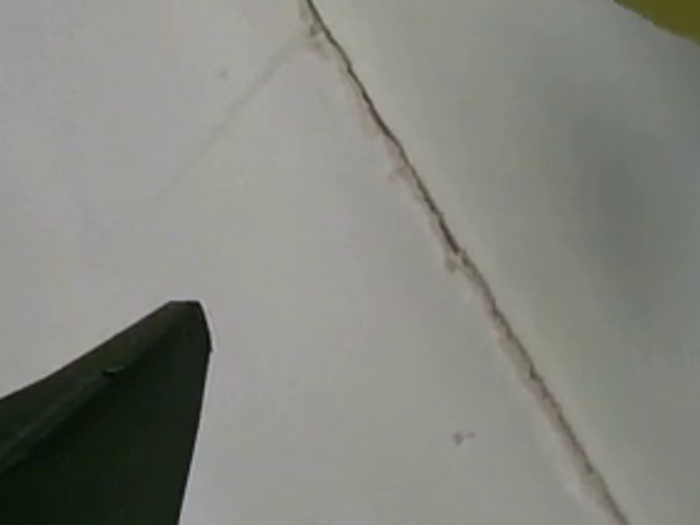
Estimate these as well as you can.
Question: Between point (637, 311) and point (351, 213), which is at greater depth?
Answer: Point (351, 213).

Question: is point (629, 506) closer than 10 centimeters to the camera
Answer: No.

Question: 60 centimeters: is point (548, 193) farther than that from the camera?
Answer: No.

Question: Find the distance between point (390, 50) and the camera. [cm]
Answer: 35.4 centimeters.

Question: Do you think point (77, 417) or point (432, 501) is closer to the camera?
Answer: Point (77, 417).

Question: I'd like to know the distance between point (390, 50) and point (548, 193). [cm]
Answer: 8.2 centimeters.

